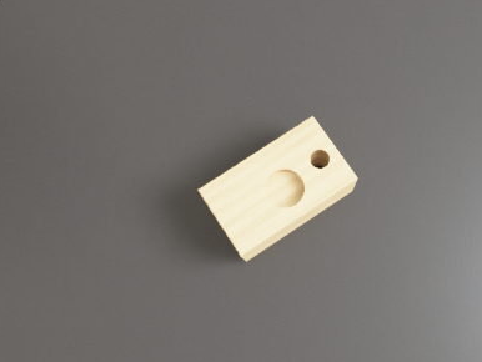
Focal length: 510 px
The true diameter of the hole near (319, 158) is 1.0 cm.
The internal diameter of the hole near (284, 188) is 2.0 cm.
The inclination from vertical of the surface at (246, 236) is 90°.
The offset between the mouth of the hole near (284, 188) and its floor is 0.5 cm.
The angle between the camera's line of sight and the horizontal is 74°.
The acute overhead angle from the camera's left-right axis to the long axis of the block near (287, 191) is 33°.
